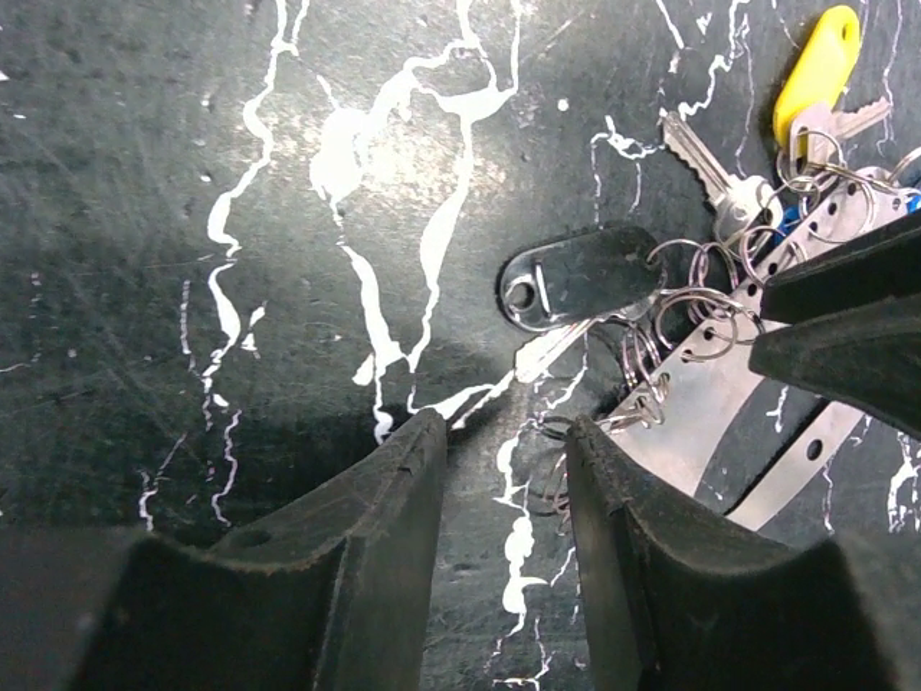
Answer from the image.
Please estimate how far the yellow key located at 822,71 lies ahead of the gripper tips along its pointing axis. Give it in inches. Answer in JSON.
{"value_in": 4.1}
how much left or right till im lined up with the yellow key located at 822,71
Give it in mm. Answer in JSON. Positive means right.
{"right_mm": 97}
